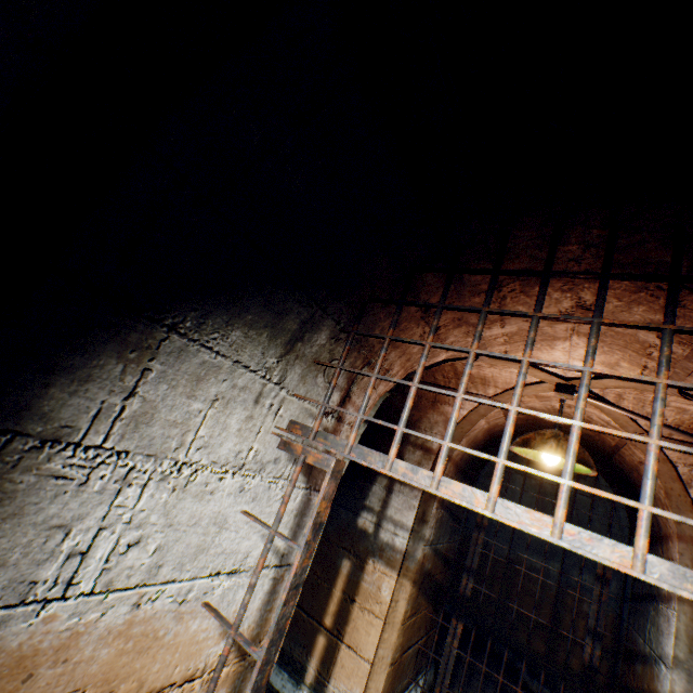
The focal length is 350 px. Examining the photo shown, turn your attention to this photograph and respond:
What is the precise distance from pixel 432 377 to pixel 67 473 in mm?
2739

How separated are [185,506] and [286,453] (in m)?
0.43

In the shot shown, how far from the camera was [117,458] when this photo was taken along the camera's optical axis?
868mm

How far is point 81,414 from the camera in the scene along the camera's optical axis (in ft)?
2.59

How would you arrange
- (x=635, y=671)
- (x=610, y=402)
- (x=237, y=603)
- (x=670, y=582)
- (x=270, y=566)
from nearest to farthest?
(x=670, y=582) → (x=237, y=603) → (x=270, y=566) → (x=610, y=402) → (x=635, y=671)

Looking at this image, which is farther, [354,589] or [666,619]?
[354,589]

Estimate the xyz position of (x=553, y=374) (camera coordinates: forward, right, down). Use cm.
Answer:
(224, 134, 18)

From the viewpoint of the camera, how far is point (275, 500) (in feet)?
4.56

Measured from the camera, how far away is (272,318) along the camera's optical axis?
3.76ft

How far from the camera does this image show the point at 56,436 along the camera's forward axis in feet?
2.48

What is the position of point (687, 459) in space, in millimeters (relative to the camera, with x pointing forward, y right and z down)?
(2291, 2252, 748)

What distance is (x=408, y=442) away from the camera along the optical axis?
137 inches

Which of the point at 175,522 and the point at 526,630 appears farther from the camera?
the point at 526,630

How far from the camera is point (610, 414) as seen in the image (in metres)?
2.42

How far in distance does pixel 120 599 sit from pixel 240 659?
0.74 m

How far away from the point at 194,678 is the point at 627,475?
368 centimetres

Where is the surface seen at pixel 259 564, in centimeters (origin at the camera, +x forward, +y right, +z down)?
(113, -28, 71)

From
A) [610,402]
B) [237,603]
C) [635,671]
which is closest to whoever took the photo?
[237,603]

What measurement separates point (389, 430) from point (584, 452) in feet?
6.07

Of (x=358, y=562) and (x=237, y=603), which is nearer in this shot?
(x=237, y=603)

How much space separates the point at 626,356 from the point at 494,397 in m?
1.26

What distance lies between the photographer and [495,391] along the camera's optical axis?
284cm

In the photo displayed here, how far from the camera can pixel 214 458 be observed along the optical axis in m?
1.11
